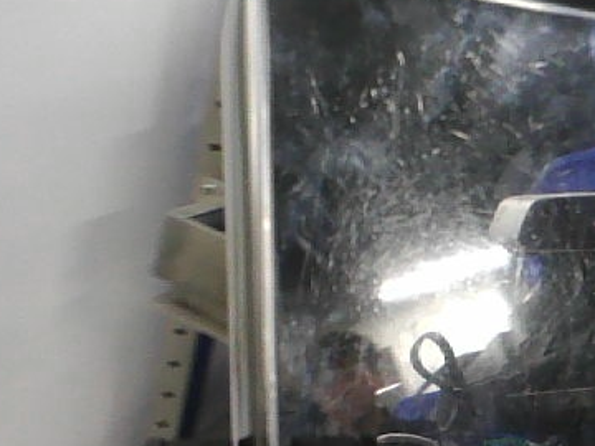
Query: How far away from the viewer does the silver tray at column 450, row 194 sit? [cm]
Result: 19.8
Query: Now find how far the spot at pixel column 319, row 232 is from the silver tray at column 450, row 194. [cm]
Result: 3.3
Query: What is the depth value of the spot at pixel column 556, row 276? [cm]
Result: 20.8
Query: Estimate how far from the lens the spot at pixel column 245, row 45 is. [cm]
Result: 11.4
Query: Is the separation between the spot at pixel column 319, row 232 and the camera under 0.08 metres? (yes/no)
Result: No
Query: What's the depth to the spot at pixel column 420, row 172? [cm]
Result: 20.2
